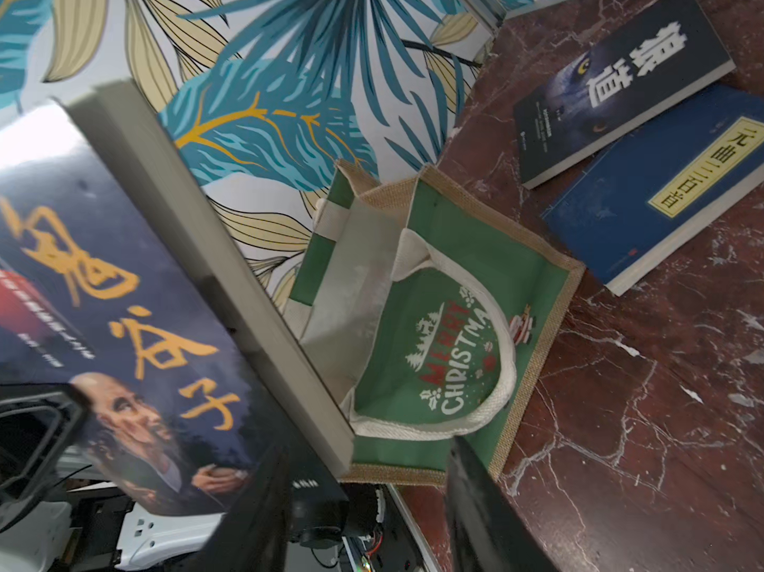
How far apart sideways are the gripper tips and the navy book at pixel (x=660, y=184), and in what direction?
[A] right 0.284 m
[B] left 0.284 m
A
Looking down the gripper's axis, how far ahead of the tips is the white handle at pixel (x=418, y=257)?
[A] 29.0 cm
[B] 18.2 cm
B
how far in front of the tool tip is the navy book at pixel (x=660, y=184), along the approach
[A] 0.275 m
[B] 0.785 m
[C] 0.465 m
A
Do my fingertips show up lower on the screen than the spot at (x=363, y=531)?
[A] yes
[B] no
B
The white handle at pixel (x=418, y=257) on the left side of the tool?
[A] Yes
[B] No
B
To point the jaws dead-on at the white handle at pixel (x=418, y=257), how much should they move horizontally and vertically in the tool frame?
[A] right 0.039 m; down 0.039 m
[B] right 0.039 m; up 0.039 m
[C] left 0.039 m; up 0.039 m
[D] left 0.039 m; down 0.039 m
A
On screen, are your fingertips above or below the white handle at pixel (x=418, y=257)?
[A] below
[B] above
A
